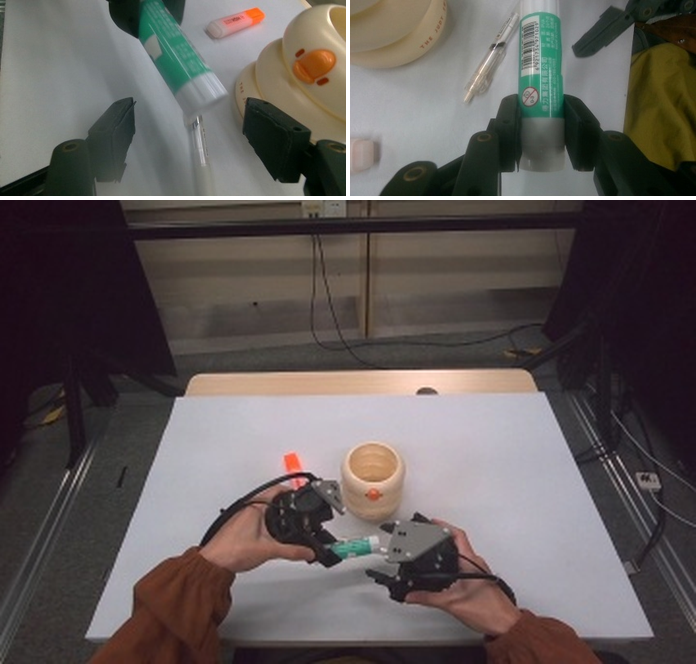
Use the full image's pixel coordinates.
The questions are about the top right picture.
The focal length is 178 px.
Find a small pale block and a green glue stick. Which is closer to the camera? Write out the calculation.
Small pale block: at (360, 154), depth ~ 13.0 cm
Green glue stick: at (540, 61), depth ~ 7.6 cm
Comparison: 7.6 < 13.0
Closer: green glue stick
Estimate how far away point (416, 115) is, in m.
0.15
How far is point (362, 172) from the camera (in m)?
0.14
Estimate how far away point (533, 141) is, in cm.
7.5
